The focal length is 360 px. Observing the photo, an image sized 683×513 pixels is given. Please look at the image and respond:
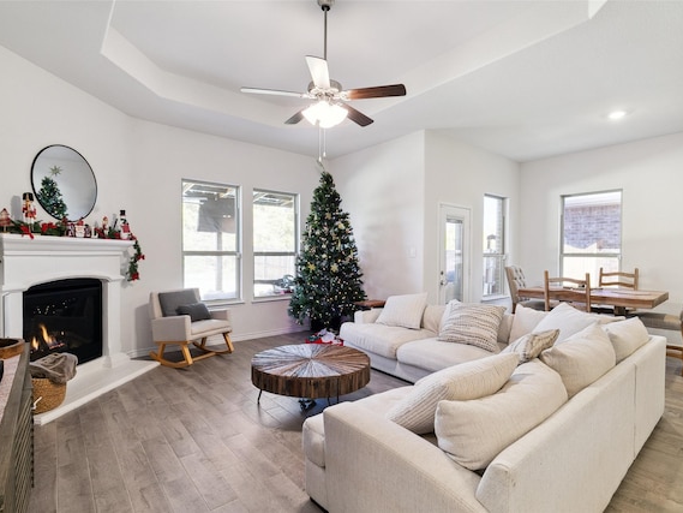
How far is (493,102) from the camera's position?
3979mm

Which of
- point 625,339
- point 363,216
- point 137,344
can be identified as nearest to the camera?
point 625,339

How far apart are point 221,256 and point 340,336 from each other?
2202 mm

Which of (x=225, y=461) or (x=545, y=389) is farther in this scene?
(x=225, y=461)

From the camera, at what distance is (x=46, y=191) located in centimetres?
335

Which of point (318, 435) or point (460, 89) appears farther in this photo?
point (460, 89)

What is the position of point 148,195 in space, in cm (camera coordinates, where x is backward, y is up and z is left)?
(-461, 78, 246)

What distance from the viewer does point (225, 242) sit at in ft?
17.6

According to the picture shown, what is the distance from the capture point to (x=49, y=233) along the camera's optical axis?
10.7 ft

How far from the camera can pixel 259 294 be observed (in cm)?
571

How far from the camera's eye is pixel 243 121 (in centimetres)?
462

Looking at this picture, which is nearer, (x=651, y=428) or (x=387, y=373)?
(x=651, y=428)

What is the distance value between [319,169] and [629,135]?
455 cm

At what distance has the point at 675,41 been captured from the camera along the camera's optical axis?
2863mm

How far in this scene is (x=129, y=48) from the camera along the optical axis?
3.35 m

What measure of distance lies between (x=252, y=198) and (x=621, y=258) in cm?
562

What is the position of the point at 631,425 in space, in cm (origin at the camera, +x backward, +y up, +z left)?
(-209, -97, -166)

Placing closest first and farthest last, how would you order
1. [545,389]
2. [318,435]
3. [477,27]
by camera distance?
[545,389]
[318,435]
[477,27]

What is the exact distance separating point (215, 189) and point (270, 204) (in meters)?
0.90

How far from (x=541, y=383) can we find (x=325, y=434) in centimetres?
97

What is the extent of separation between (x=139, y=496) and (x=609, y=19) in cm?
428

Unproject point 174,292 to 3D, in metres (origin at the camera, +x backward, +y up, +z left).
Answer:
(-4.57, -0.45, 2.11)

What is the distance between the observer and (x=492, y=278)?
6293 millimetres
